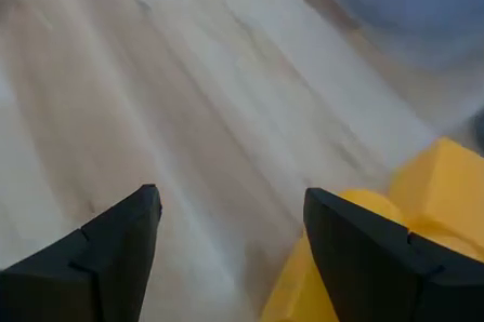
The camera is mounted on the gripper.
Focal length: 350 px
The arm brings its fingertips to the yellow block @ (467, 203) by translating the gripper 8 cm right, 1 cm down and 1 cm forward.
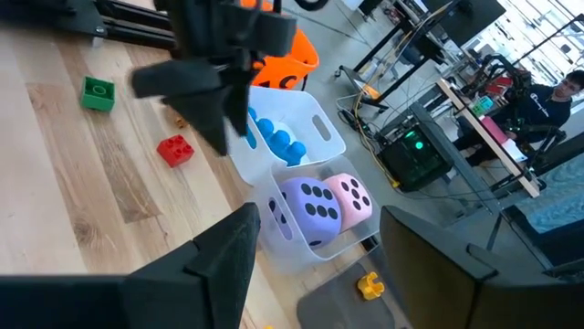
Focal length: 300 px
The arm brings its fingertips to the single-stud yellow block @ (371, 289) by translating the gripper 11 cm right, 28 cm down and 26 cm forward.
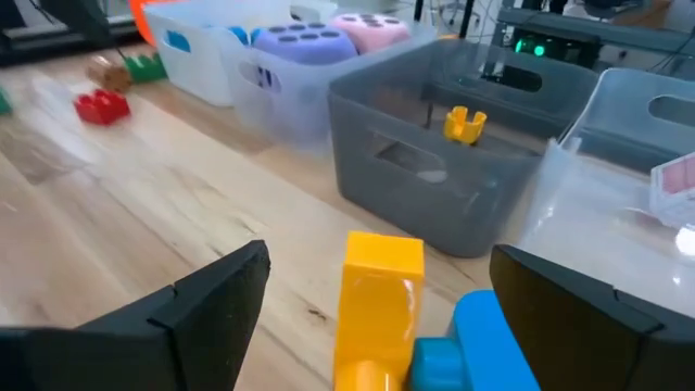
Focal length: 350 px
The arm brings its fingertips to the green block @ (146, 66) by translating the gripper 25 cm left, 5 cm up and 35 cm forward.
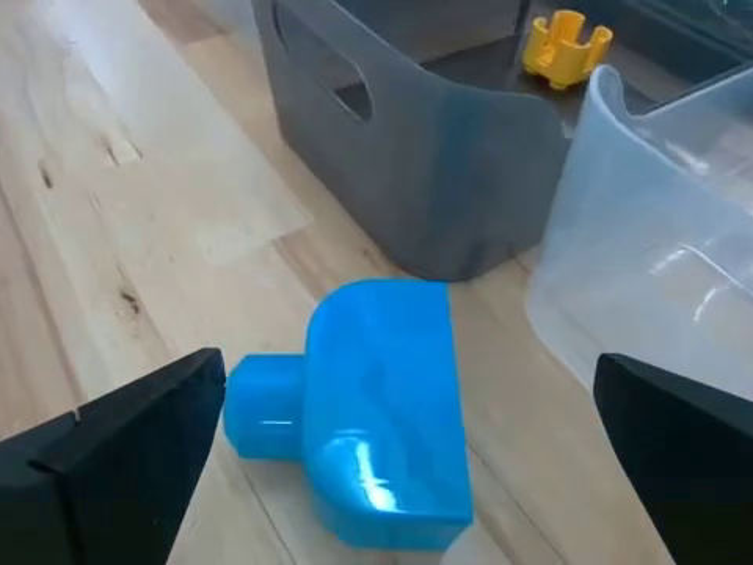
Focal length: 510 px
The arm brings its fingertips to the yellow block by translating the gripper 8 cm right, 7 cm up and 18 cm forward.
